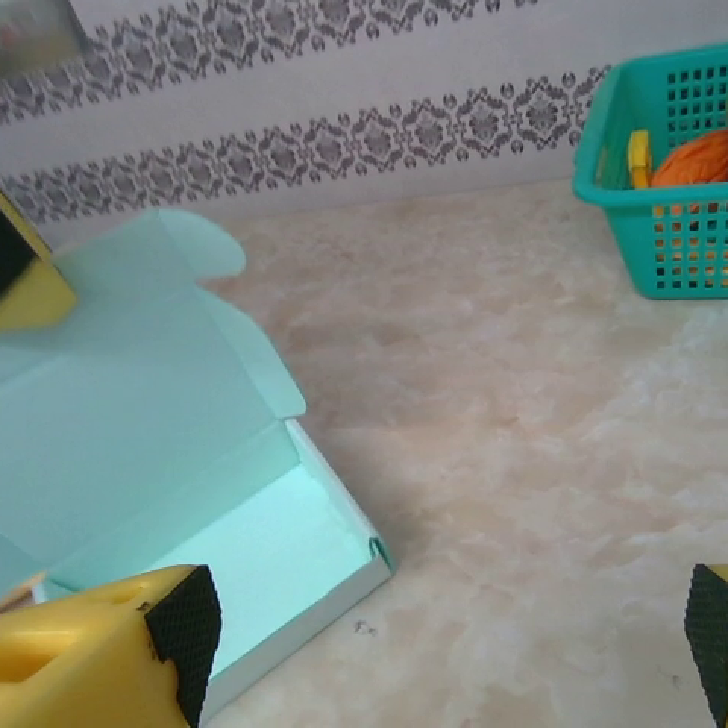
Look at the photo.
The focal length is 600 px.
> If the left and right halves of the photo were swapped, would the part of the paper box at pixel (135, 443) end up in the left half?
no
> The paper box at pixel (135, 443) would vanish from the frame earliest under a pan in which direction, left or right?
right
